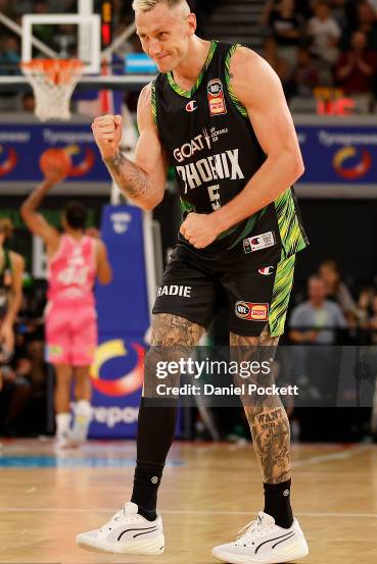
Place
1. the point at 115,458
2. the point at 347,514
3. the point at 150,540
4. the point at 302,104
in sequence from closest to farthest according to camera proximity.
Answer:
the point at 150,540 → the point at 347,514 → the point at 115,458 → the point at 302,104

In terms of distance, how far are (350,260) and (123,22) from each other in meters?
4.78

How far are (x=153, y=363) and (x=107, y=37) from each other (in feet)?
27.4

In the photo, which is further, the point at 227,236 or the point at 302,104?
the point at 302,104

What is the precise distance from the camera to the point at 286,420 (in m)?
5.35

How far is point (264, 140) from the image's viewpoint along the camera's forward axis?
5198mm

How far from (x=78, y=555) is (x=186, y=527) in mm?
1043

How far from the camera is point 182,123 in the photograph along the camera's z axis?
5316mm

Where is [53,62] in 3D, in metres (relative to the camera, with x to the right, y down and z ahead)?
(-1.30, -2.12, 12.47)

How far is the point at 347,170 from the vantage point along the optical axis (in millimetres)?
15204

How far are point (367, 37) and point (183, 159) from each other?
13.3 m

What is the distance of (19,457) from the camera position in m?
10.6

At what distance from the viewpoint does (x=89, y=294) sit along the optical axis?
1196 centimetres

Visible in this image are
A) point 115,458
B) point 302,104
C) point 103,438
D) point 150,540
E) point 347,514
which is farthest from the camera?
point 302,104

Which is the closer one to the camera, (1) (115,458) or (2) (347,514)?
(2) (347,514)

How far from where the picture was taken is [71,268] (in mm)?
11963

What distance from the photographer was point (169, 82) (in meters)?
5.41

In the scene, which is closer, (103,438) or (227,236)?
(227,236)

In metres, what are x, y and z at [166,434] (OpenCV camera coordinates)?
(-0.09, 0.62, 5.22)

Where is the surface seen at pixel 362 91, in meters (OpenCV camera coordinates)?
(2.36, -2.59, 17.54)

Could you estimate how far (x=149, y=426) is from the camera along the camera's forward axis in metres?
5.20

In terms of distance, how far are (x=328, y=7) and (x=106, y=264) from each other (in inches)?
323

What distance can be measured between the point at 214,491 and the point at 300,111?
29.0 ft
